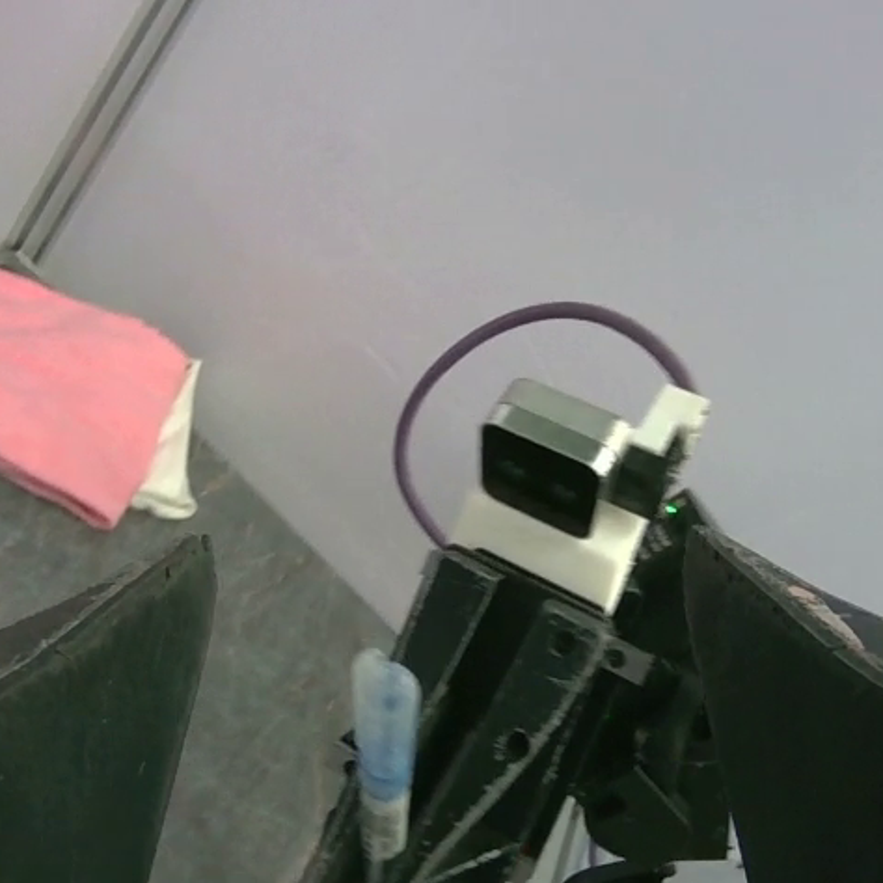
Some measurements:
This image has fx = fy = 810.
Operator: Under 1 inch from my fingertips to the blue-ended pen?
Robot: nope
